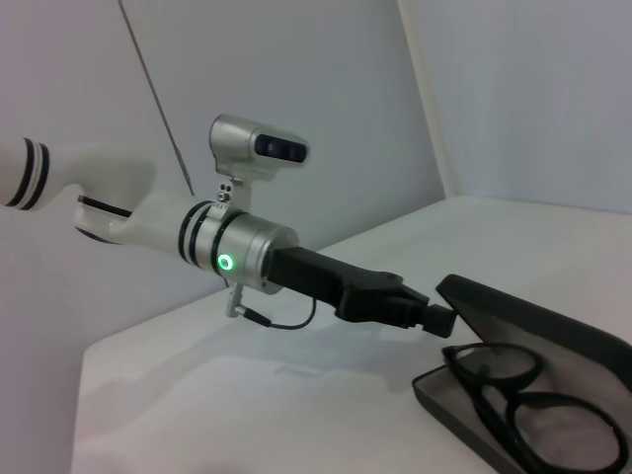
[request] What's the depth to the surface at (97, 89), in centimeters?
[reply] Roughly 70.5 cm.
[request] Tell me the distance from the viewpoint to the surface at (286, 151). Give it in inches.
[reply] Close to 18.1 in.
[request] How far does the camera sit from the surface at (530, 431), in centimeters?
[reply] Roughly 36.2 cm.
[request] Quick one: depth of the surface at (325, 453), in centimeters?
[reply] Its depth is about 41.8 cm.
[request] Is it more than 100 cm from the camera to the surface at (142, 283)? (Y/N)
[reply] N.
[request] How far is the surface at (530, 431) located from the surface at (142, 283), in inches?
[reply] Roughly 21.9 in.
